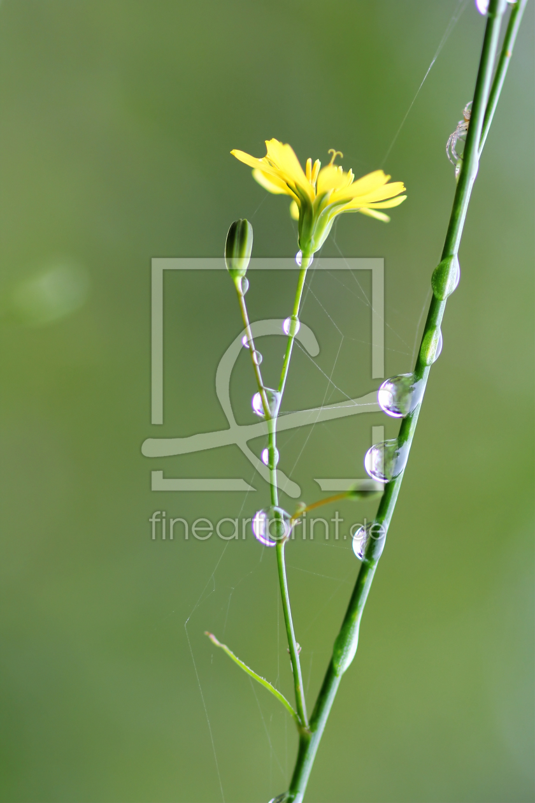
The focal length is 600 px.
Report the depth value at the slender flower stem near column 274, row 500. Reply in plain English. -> The slender flower stem near column 274, row 500 has a depth from the camera of 46 mm.
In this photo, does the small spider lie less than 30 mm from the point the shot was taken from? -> no
